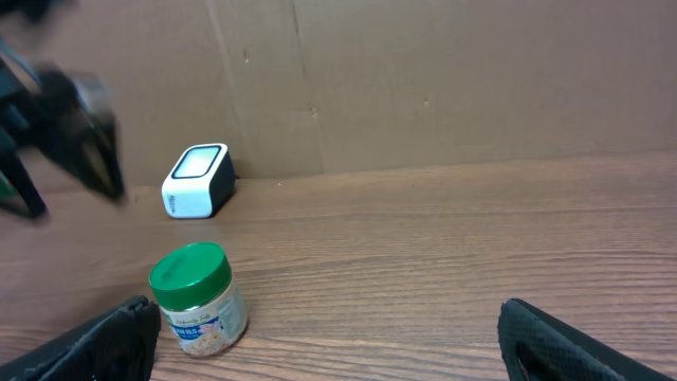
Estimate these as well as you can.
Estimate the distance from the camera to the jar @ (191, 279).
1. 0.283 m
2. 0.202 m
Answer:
1.
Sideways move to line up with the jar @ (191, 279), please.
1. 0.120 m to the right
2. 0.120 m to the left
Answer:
2.
